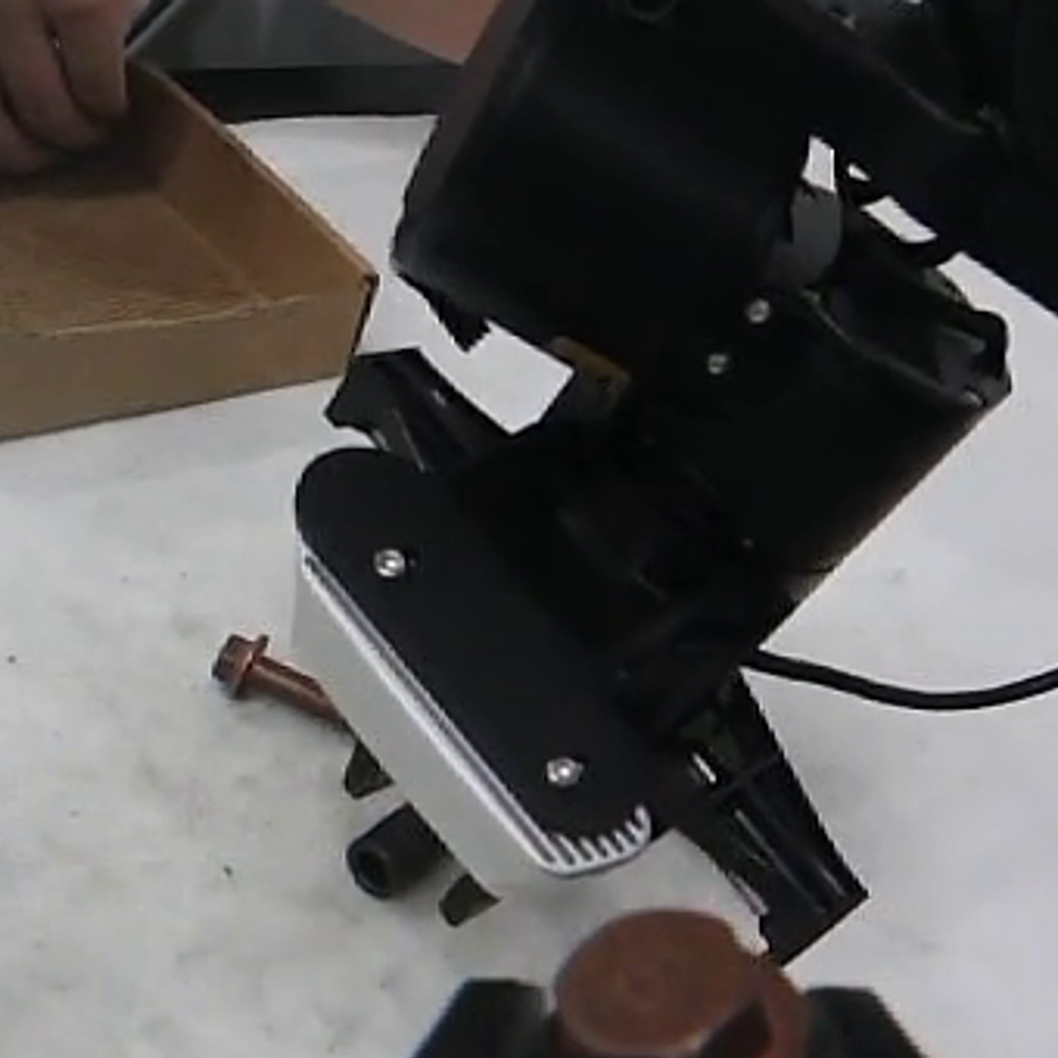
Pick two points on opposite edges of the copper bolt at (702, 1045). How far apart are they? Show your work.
Real size ≈ 1.7 cm
Edges: (555, 1045), (807, 1045)
Apparent size = 807 - 555 = 252 px
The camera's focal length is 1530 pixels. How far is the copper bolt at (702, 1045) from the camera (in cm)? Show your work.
Depth = focal length · real size / apparent size = 1530 · 1.7 / 252 = 10.3 cm
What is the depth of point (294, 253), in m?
0.560
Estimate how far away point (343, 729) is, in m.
0.433
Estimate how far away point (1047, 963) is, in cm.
46.1
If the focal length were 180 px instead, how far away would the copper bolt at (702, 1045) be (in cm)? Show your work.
Depth = focal length · real size / apparent size = 180 · 1.7 / 252 = 1.2 cm
